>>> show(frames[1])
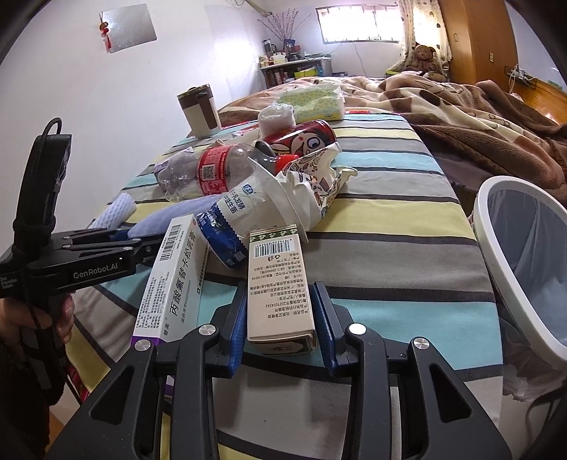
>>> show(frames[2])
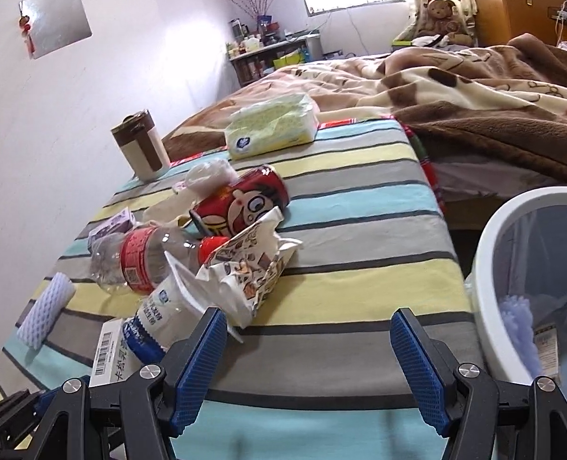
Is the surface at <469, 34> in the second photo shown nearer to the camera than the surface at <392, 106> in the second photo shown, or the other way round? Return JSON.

{"value": "surface at <392, 106> in the second photo shown"}

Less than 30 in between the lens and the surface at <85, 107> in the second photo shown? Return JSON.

{"value": false}

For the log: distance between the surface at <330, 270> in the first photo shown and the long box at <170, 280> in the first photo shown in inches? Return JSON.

{"value_in": 4.0}

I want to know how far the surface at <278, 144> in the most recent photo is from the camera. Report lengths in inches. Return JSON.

{"value_in": 16.2}

